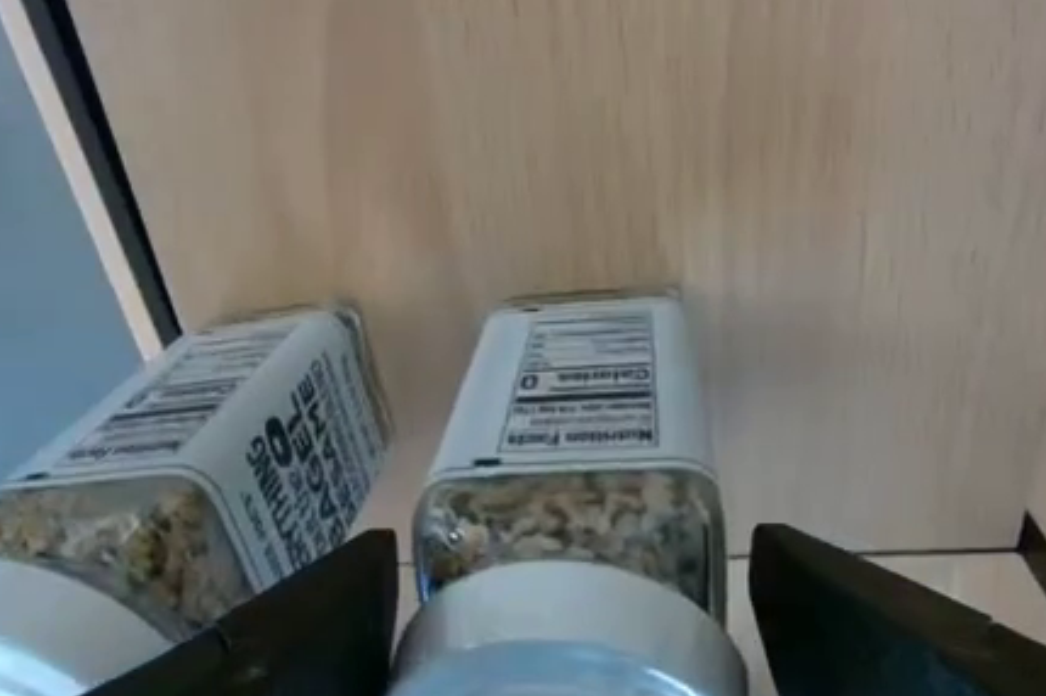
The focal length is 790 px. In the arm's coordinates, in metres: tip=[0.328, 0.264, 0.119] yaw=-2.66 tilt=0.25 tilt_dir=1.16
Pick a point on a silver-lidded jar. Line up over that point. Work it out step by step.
Silver-lidded jar: pixel (563, 526)
Going straight down, the gripper lands at: (581, 559)
Offset right in the picture ≈ -0.002 m
Offset up in the picture ≈ 0.007 m
Picture right, in the arm's axes = (cos(yaw), sin(yaw)) = (cos(-2.66), sin(-2.66)) = (-0.886, -0.463)
Picture up, in the arm's axes = (-sin(yaw), cos(yaw)) = (0.463, -0.886)
Move = offset right · picture right + offset up · picture up = -0.002 · (-0.886, -0.463) + 0.007 · (0.463, -0.886) = (0.005, -0.005) m
Goal = tip + move = (0.328, 0.264) + (0.005, -0.005) = (0.333, 0.259) m
Distance to move = √(0.005² + (-0.005)²) = 0.007 m
Lined up to begin with (within 0.02 m)? 0.007 < 0.02, so yes
